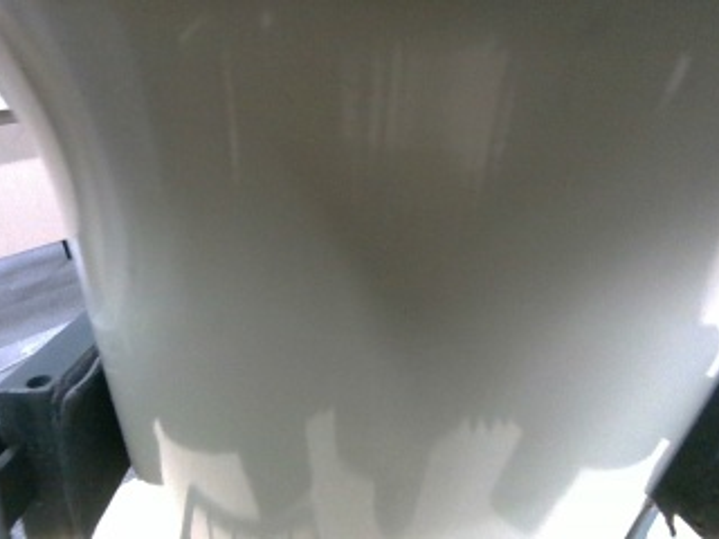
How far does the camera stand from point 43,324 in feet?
4.981

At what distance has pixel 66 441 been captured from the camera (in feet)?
0.209

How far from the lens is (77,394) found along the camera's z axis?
0.065 metres

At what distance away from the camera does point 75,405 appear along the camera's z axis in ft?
0.210

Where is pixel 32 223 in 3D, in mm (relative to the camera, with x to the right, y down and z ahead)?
(-887, -125, 1254)

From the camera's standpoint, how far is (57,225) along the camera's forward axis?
4.269ft

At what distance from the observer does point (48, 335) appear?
58.09 inches

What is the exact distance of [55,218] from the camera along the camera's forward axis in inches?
50.76

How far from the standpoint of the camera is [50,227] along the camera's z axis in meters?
1.291

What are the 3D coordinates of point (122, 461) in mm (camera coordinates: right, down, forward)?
(-39, 31, 77)

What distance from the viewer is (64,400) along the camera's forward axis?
6.3 centimetres
